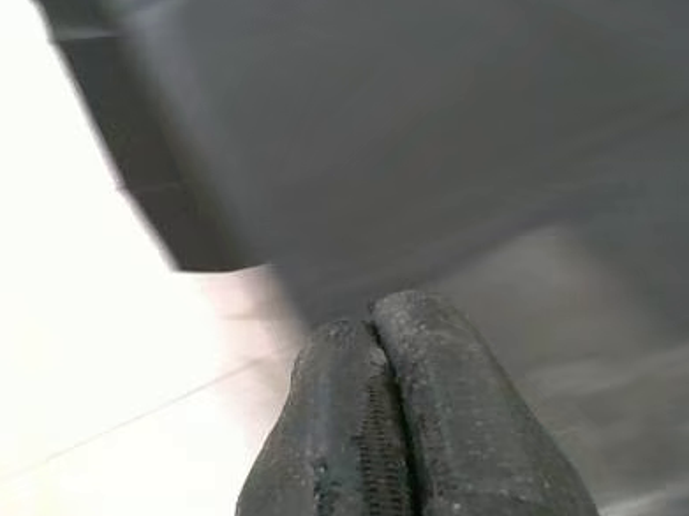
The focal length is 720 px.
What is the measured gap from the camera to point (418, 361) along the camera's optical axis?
0.246 ft

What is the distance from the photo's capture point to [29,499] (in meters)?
0.94

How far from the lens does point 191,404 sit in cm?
100.6

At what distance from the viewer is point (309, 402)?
0.07 metres

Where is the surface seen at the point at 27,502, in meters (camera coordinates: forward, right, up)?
(0.939, -0.421, -0.326)

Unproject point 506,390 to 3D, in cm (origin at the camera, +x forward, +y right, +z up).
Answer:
(7.3, 1.6, -1.3)

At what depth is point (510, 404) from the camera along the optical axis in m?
0.07

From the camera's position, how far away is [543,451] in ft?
0.22

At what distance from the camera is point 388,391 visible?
0.07m

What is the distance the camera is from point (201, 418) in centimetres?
98.6

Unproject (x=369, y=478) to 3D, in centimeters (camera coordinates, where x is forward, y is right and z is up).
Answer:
(6.3, 0.2, -1.9)

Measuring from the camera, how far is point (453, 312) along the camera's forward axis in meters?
0.09
